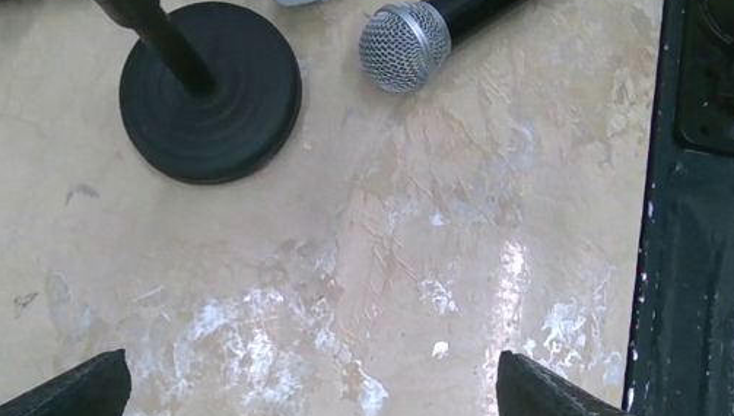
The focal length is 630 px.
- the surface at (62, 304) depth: 348 mm
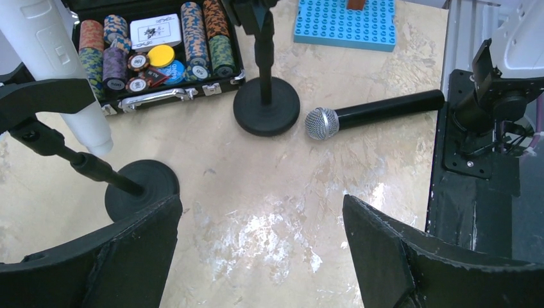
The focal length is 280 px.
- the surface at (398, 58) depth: 519 mm
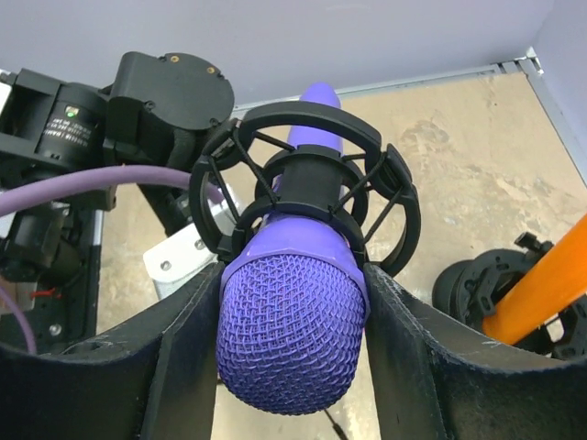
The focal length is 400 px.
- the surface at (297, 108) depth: 150 mm
